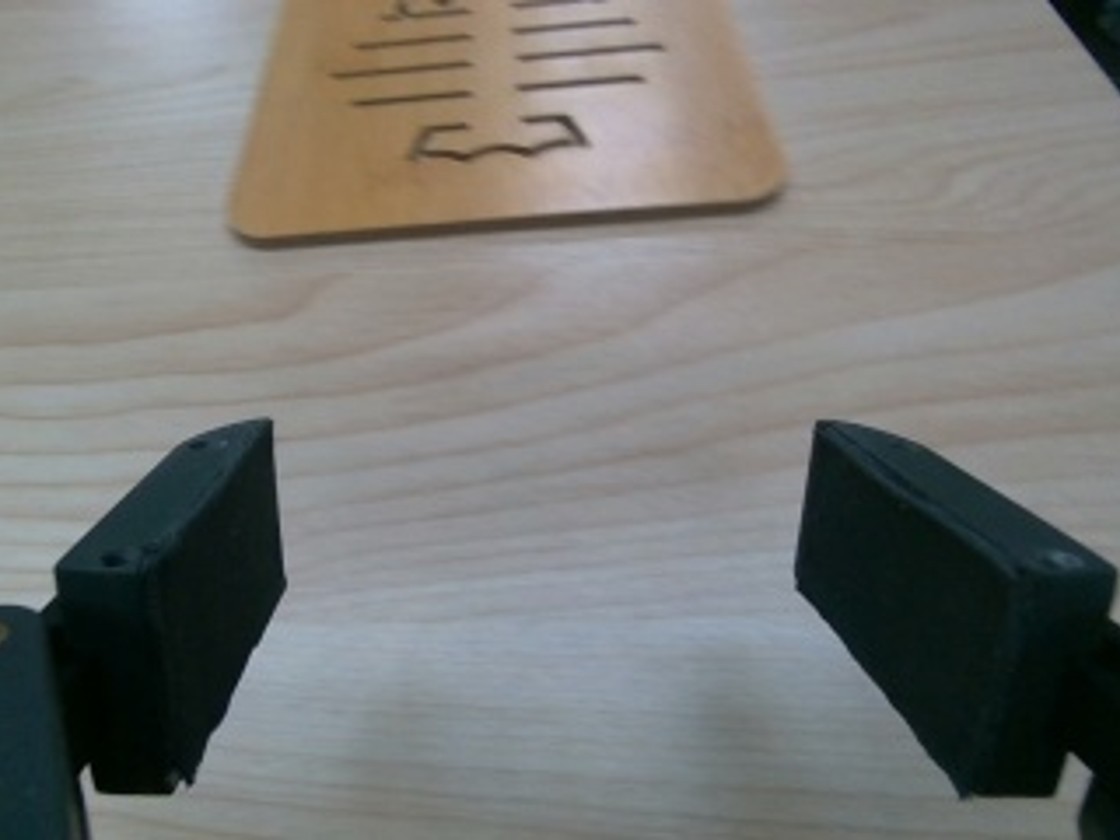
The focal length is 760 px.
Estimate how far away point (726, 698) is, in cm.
12.1
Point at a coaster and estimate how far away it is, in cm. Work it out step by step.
Pixel: (460, 113)
Edges: (253, 124), (755, 85)
Apparent span = √((755 - 253)² + (124 - 85)²) = 504 px
True span ≈ 13.9 cm
Distance = focal length · true span / apparent span = 760 · 13.9 / 504 = 21.0 cm
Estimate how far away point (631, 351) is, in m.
0.161
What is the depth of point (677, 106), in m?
0.201
